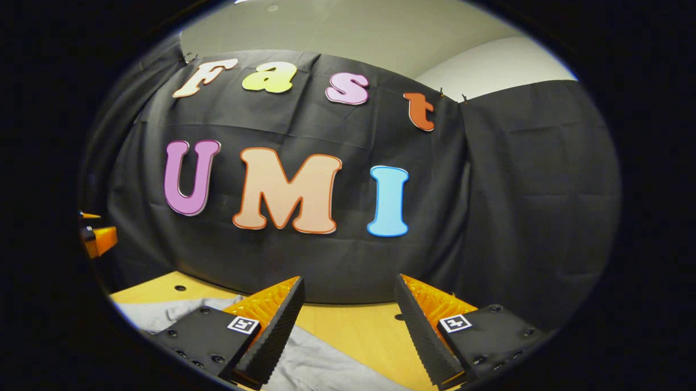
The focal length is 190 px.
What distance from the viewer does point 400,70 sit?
1.923m

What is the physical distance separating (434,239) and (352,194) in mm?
450

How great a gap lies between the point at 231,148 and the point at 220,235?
36.6 cm

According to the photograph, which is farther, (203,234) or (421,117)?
(421,117)

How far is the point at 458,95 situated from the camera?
3.921 ft

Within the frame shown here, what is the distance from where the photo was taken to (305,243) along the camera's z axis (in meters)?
0.634

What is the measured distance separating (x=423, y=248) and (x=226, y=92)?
3.778ft

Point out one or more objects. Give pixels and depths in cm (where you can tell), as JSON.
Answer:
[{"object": "soft grey cotton garment", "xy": [322, 370]}, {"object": "pale wooden table", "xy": [362, 333], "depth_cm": 40.8}]

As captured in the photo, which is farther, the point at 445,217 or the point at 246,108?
the point at 445,217

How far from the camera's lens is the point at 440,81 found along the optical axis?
1494 mm

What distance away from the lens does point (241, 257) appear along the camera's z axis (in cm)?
56.1

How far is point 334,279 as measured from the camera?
2.078 feet

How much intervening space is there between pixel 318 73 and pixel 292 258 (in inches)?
38.59

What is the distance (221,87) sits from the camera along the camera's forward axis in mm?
492

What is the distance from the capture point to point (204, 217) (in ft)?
1.691

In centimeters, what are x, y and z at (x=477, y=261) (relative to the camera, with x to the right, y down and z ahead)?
(62.4, 35.8, 66.5)

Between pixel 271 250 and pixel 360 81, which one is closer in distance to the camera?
pixel 271 250

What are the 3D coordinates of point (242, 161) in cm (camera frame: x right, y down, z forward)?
(-38.6, -14.5, 57.7)
